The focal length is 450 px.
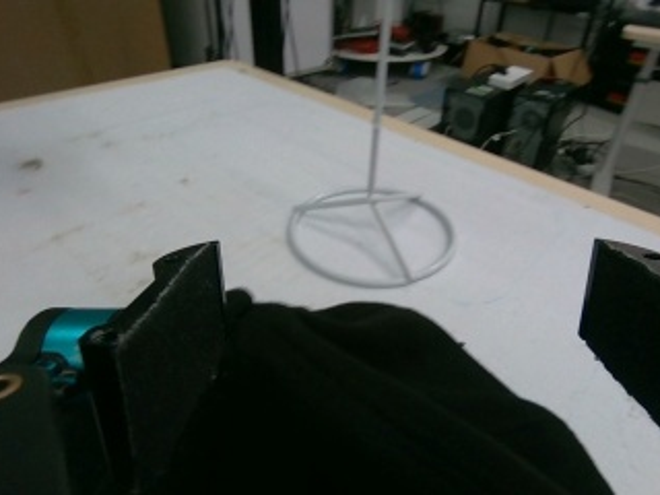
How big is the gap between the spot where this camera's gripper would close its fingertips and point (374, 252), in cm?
24.0

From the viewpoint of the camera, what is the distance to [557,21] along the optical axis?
9.002 ft

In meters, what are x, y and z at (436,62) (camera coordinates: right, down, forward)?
(0.767, -1.330, 3.174)

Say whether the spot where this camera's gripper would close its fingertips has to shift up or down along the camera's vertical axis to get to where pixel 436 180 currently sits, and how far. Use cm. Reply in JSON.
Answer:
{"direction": "up", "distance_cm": 7.4}

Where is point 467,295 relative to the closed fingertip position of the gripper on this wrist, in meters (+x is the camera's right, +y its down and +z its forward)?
(0.081, 0.028, 0.200)

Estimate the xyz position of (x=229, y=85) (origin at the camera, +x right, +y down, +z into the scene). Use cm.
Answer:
(-14.7, -24.1, 67.3)

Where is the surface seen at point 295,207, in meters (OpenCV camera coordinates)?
(-0.029, -0.035, 0.397)

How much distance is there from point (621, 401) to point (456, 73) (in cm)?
315.7

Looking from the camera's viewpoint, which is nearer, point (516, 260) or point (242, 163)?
point (516, 260)

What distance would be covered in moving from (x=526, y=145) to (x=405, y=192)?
1514 millimetres

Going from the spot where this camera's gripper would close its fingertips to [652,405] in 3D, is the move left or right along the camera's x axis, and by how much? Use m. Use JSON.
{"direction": "right", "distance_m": 0.042}

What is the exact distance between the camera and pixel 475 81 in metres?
1.664

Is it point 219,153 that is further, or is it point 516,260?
point 219,153

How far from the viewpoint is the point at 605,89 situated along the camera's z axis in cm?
245.2

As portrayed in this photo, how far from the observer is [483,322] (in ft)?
0.954

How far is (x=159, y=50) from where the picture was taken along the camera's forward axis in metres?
1.892

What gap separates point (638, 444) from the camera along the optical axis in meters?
0.222

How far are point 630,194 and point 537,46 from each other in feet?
4.233

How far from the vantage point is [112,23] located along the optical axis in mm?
1739

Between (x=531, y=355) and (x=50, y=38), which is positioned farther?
(x=50, y=38)

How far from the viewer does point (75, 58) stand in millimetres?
1726

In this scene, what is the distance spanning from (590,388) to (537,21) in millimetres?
3272

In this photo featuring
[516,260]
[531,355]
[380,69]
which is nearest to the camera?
[531,355]

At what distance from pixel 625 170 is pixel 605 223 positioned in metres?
1.885

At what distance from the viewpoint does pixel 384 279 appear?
0.325 meters

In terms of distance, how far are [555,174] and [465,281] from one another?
5.830ft

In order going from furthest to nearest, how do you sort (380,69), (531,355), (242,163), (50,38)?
(50,38) > (242,163) > (380,69) > (531,355)
